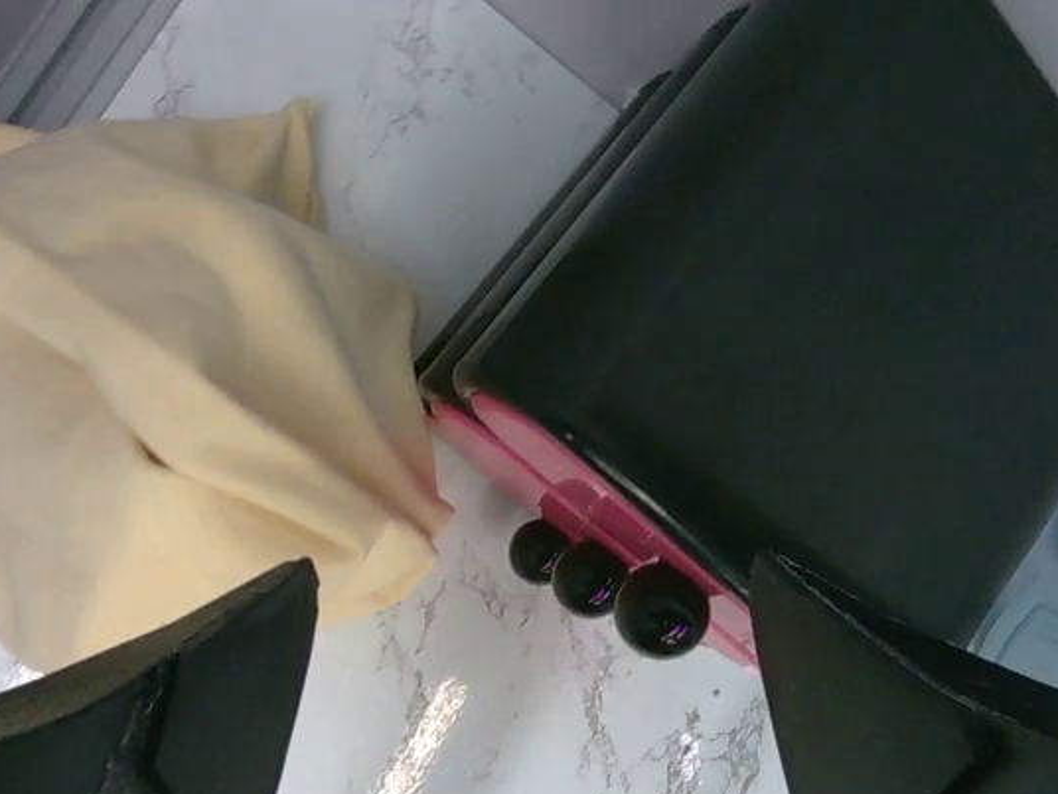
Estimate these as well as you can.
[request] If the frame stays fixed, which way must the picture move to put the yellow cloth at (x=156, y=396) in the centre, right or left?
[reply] Right
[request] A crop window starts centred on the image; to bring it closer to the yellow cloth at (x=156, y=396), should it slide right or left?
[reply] Left
